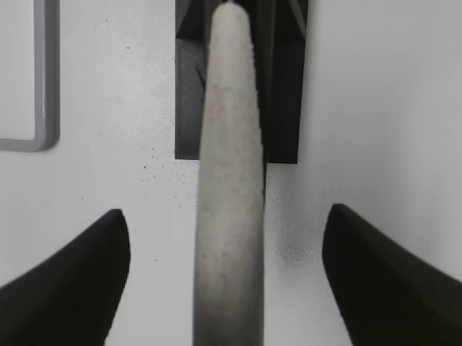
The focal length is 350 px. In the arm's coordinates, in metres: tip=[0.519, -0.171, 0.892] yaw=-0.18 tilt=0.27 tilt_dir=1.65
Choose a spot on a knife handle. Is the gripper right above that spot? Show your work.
Knife handle: at (228, 216)
Where the gripper would land: (229, 233)
Error right in the picture: about 0.001 m
Error up in the picture: about 0.016 m
Picture right, in the arm's axes = (cos(yaw), sin(yaw)) = (cos(-0.18), sin(-0.18)) = (0.984, -0.179)
Picture up, in the arm's axes = (-sin(yaw), cos(yaw)) = (0.179, 0.984)
Move = error right * picture right + error up * picture up = 0.001 * (0.984, -0.179) + 0.016 * (0.179, 0.984) = (0.004, 0.016) m
Goal = tip + move = (0.519, -0.171) + (0.004, 0.016) = (0.523, -0.155) m
Length of the move = sqrt(0.004^2 + 0.016^2) = 0.016 m
Lined up (within 0.02 m)? 0.016 < 0.02, so yes
